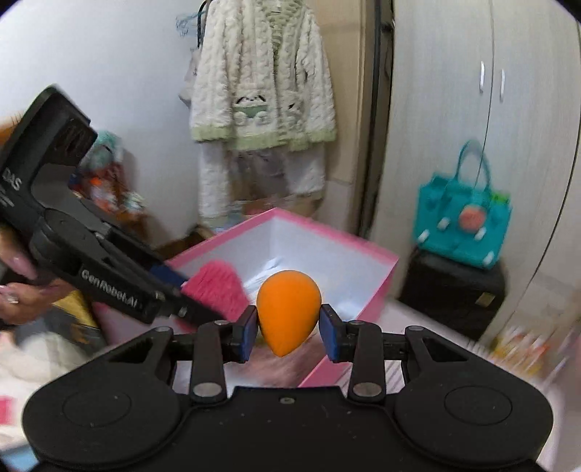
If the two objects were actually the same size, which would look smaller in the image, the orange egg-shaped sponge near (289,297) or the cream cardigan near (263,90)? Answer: The cream cardigan.
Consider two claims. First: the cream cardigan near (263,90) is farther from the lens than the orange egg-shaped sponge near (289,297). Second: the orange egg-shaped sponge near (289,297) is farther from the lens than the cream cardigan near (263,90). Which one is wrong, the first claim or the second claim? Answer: The second claim.
